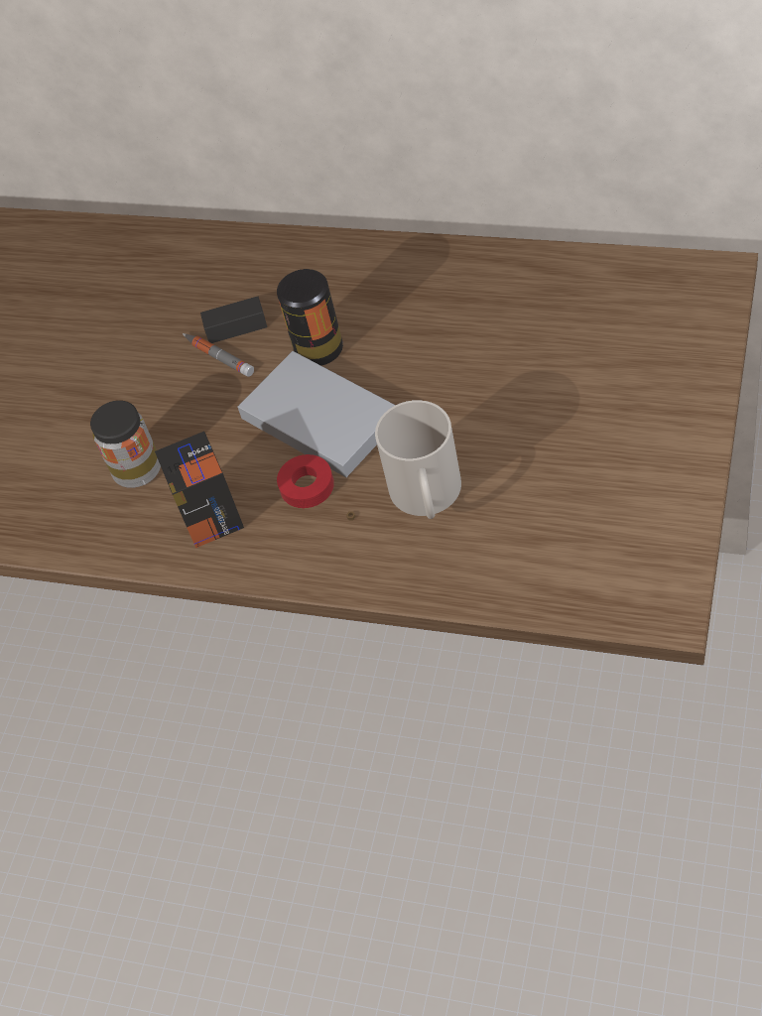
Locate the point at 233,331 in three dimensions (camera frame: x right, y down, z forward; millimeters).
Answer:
(-198, -237, 2075)

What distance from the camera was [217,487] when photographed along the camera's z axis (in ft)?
5.97

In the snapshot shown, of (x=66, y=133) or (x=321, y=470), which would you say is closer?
(x=321, y=470)

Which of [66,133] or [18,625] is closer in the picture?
[66,133]

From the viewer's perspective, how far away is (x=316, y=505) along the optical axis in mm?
1899

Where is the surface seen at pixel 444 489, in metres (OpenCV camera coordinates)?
(0.076, -0.022, 1.839)

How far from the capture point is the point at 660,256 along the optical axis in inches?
80.82

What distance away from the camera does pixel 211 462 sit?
71.47 inches

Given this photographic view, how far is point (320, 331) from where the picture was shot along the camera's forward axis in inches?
77.82

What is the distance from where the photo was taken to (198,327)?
2104 mm

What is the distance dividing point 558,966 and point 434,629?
805 millimetres

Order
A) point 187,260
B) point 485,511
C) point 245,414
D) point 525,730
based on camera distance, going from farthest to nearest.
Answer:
point 525,730, point 187,260, point 245,414, point 485,511

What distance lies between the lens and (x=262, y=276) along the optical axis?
2.14m

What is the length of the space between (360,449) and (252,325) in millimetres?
279

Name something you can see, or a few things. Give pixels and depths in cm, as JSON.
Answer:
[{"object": "jar", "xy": [125, 444], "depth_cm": 188.7}, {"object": "box", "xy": [233, 319], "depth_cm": 205.9}]

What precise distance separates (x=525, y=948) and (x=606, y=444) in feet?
2.94

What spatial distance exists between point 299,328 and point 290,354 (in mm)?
56

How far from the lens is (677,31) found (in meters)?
1.85
